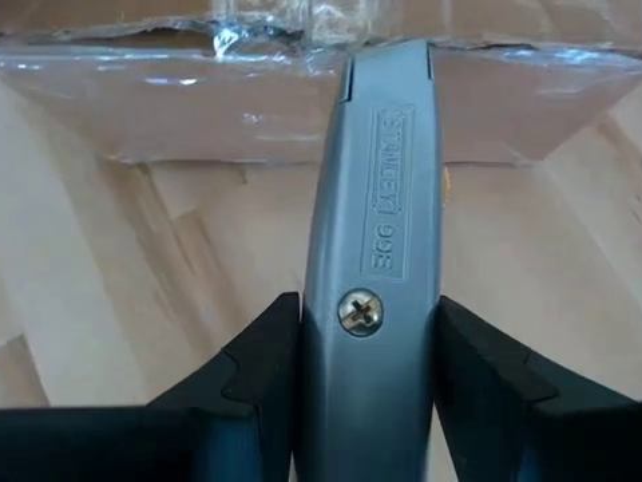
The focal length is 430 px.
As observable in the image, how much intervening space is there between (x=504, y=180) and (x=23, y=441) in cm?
21.5

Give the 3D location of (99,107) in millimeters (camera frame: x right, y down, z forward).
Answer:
(-88, -53, 172)

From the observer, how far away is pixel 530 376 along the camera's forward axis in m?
0.065

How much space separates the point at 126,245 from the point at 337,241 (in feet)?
0.551

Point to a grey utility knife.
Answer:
(375,201)

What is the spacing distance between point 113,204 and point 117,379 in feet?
0.294

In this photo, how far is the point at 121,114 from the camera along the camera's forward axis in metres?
0.178

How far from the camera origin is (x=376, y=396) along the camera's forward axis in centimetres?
8.2

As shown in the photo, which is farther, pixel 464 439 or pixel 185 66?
pixel 185 66

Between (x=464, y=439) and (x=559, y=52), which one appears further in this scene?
(x=559, y=52)

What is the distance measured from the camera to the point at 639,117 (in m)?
0.211

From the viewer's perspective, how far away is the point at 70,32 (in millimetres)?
134

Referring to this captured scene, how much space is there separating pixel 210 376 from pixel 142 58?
0.115 m

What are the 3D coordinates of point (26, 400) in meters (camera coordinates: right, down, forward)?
(-0.146, 0.079, 0.213)

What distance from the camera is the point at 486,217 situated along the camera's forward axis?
0.686 feet

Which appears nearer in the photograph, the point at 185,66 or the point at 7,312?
the point at 185,66

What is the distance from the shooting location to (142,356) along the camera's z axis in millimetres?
212

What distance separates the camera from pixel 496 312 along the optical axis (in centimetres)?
20.0
